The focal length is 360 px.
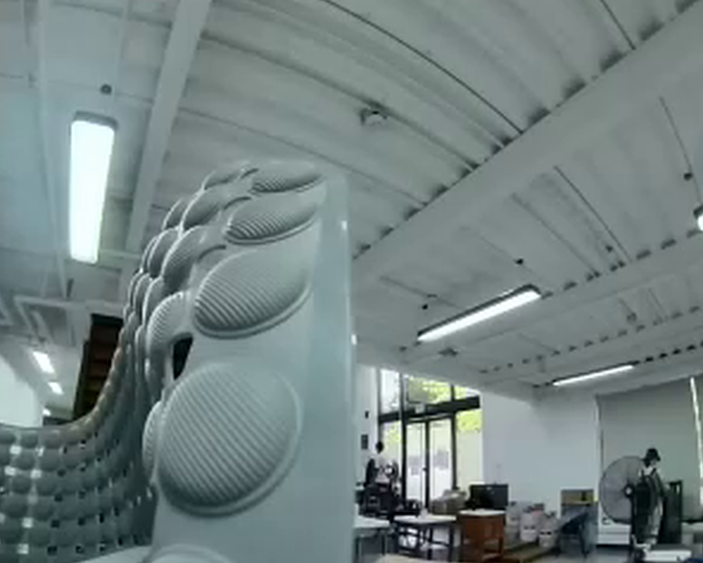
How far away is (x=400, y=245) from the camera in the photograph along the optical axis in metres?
2.54

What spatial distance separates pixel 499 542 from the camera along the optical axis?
14.470 ft

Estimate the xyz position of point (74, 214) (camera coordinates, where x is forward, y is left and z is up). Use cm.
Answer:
(149.2, 135.3, 42.1)

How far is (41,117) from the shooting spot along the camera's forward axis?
119.0 cm

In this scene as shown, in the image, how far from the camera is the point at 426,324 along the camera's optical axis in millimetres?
4077

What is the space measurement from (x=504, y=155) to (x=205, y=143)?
1.54 m

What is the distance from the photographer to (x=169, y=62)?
1171mm

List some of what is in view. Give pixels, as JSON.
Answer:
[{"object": "bumpy mat strip", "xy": [236, 376]}]

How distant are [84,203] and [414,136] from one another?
1.67m

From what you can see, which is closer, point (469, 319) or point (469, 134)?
point (469, 134)

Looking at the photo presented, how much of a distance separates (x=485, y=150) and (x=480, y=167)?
103 mm

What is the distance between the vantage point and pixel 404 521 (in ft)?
12.06

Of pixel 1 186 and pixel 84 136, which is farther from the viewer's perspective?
pixel 1 186

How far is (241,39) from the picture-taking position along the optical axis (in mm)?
1334

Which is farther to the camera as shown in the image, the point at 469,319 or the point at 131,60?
the point at 469,319

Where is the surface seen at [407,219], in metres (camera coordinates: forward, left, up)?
(2.518, -0.367, 0.401)

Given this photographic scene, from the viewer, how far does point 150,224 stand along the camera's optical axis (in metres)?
2.21

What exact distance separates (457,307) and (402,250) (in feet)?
4.75
